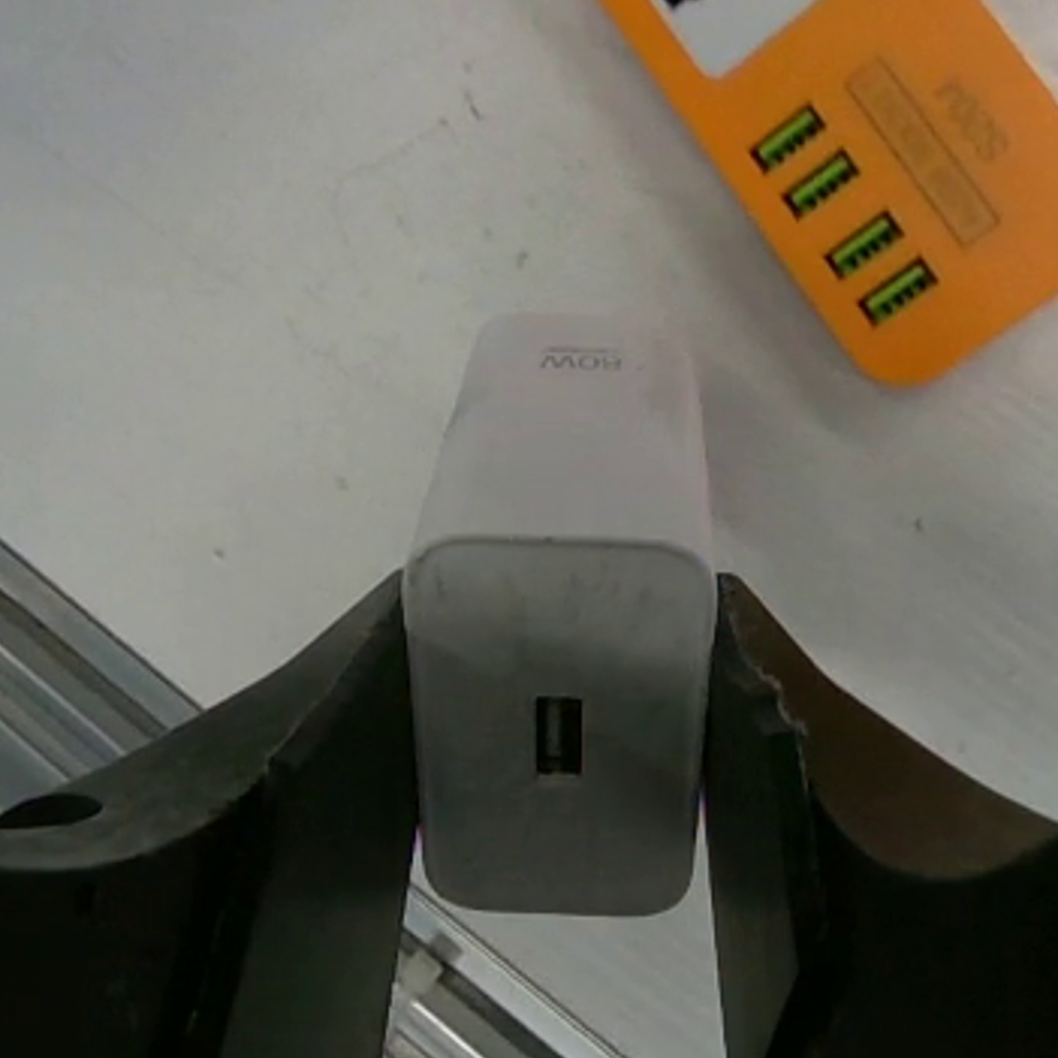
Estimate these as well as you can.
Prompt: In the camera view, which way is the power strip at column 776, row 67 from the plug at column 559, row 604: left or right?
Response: right

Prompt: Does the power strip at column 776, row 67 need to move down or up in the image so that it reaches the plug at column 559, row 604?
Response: down

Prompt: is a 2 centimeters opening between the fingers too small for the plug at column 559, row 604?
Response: yes

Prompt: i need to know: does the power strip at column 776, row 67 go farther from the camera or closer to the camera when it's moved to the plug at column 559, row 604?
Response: closer

